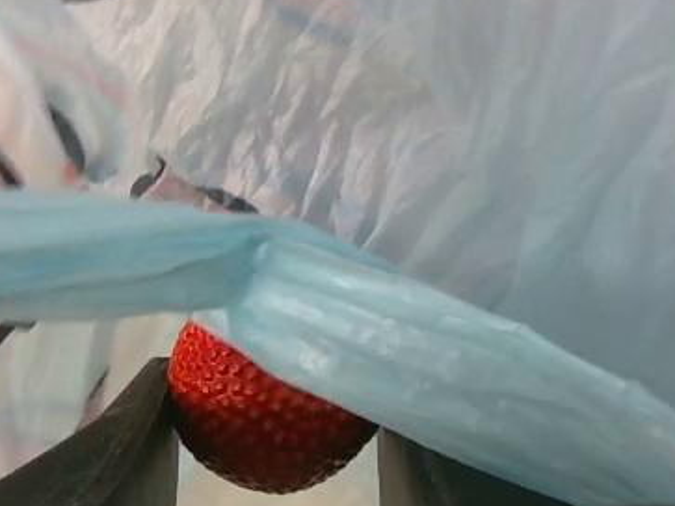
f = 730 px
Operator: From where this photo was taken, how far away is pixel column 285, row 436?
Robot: 11.8 centimetres
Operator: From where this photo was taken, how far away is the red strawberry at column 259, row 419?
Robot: 11.8 centimetres
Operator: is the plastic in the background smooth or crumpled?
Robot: It's crumpled, with lots of wrinkles.
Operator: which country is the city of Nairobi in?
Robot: Kenya
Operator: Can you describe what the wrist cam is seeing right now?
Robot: A red, seeded fruit is at the bottom of the view between two dark gripper fingers. A strip of pale blue plastic crosses in front and hides part of it. Thin, wrinkled, whitish plastic fills most of the background.
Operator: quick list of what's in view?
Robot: strawberry, pale blue and whitish plastic, gripper fingers
